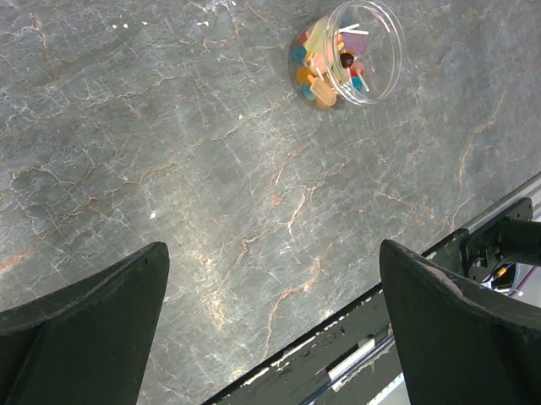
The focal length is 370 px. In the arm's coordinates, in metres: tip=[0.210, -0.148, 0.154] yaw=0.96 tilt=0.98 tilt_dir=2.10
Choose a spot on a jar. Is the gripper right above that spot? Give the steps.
Jar: pixel (335, 76)
Going straight down, the gripper lands at: (169, 224)
Gap right in the picture ≈ 0.121 m
Gap up in the picture ≈ 0.117 m
Picture right, in the arm's axes = (cos(yaw), sin(yaw)) = (cos(0.96), sin(0.96)) = (0.574, 0.819)
Picture up, in the arm's axes = (-sin(yaw), cos(yaw)) = (-0.819, 0.574)
Move = gap right × picture right + gap up × picture up = 0.121 × (0.574, 0.819) + 0.117 × (-0.819, 0.574) = (-0.026, 0.166) m
New position = tip + move = (0.210, -0.148) + (-0.026, 0.166) = (0.184, 0.018) m
Distance to move = √((-0.026)² + 0.166²) = 0.168 m
Lined up (within 0.02 m)? 0.168 ≥ 0.02, so no
